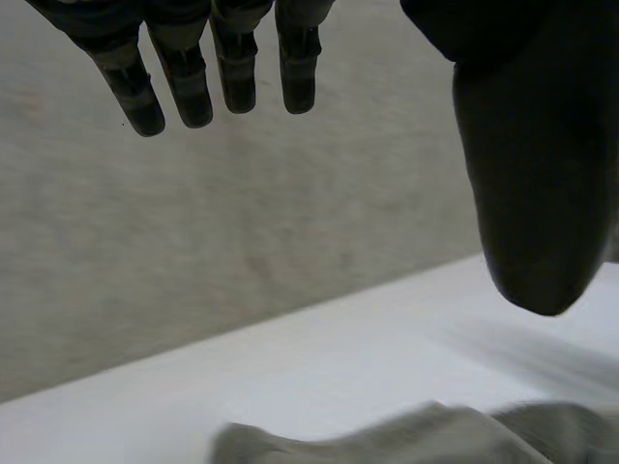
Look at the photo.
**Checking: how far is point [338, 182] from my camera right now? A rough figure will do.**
737 millimeters.

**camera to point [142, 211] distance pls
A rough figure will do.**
The depth is 594 millimeters.

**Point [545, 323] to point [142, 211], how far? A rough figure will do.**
The distance is about 618 millimeters.

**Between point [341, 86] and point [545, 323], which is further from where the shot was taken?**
Point [341, 86].

